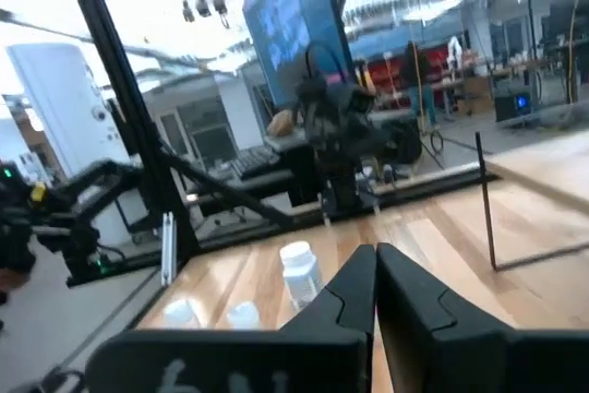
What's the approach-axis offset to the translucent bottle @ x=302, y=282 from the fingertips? Around 283 millimetres forward.
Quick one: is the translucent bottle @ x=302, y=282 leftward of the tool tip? yes
